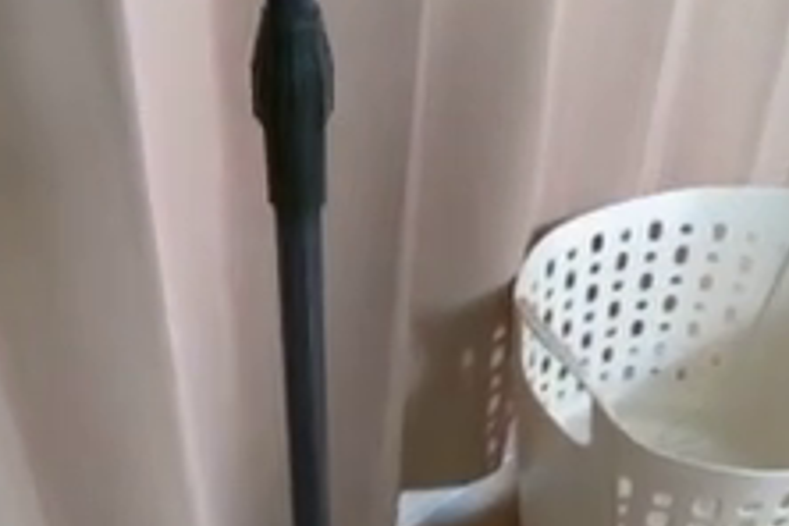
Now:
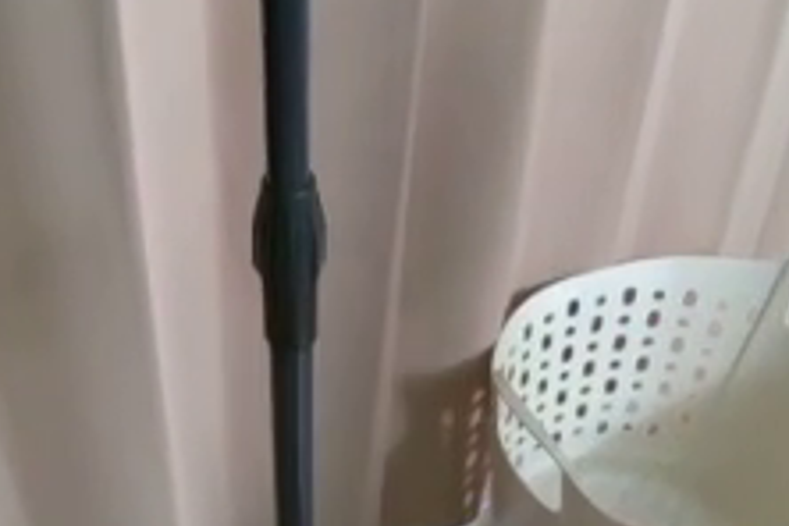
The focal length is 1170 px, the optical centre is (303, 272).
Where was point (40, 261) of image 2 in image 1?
[30, 164]
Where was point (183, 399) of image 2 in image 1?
[187, 323]
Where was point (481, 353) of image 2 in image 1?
[502, 285]
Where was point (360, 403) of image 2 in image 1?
[376, 335]
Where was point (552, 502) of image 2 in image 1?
[581, 436]
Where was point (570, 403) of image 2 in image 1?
[595, 346]
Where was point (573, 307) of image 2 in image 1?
[597, 242]
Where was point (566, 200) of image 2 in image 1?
[587, 126]
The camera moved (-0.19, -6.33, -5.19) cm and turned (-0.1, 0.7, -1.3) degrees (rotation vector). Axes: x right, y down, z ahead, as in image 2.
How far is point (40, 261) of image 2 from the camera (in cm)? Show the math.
Match in image 1: (30, 164)
Lens distortion: small
Corrected for the turn = (30, 164) rotated by (0.1, -0.7, 1.3) degrees = (17, 155)
Shift in y = 155 - 261 = -106 px
Pixels from centre = 155 - 272 = -117 px
Depth = (focal length * move down - pixels from centre * move ahead) / shift = (1170 * (-6.33) - (-117) * (-5.19)) / (-106) = (-7406.1 - 607.23) / (-106) = -8013.33 / (-106) = 75.6 cm
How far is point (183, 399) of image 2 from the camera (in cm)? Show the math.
Match in image 1: (187, 323)
Lens distortion: small
Corrected for the turn = (187, 323) rotated by (0.1, -0.7, 1.3) degrees = (171, 318)
Shift in y = 318 - 399 = -81 px
Pixels from centre = 318 - 272 = 46 px
Depth = (focal length * move down - pixels from centre * move ahead) / shift = (1170 * (-6.33) - 46 * (-5.19)) / (-81) = (-7406.1 - (-238.74)) / (-81) = -7167.36 / (-81) = 88.5 cm
